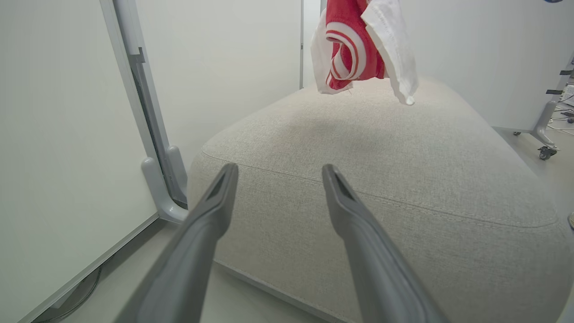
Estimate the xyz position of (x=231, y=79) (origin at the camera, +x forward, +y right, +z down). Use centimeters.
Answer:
(82.5, -21.1, -28.7)

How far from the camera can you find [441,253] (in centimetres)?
22.9

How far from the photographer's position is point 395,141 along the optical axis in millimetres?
325

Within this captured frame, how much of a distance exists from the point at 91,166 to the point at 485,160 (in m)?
0.699

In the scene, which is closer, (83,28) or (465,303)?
(465,303)

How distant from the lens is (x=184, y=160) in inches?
27.09

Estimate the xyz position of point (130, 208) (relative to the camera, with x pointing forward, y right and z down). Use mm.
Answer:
(544, -397, 136)

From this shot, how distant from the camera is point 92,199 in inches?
18.05

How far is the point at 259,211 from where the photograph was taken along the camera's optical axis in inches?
12.67

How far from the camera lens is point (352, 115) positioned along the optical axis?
16.42 inches

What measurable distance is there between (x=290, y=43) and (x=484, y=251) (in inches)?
50.29

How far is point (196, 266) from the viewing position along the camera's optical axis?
6.4cm

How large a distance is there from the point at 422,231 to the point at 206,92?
703 millimetres

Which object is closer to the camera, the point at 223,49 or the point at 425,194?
the point at 425,194

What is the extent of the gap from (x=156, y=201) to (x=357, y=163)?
57.4cm

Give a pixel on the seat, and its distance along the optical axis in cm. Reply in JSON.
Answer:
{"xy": [381, 180], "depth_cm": 27.1}

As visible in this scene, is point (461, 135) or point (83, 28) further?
point (83, 28)

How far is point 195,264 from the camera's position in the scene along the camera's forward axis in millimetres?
64
